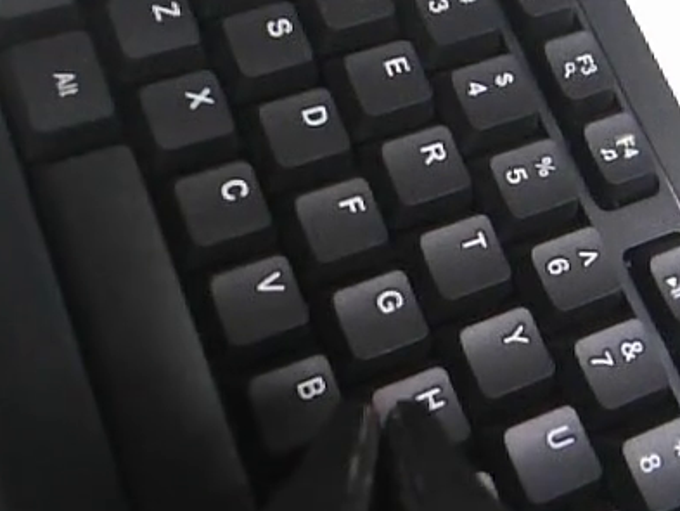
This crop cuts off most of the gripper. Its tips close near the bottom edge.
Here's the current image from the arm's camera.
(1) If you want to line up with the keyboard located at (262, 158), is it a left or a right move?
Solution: Left.
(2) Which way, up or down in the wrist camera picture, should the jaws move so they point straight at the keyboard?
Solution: Up.
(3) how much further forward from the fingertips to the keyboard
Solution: 53 mm.
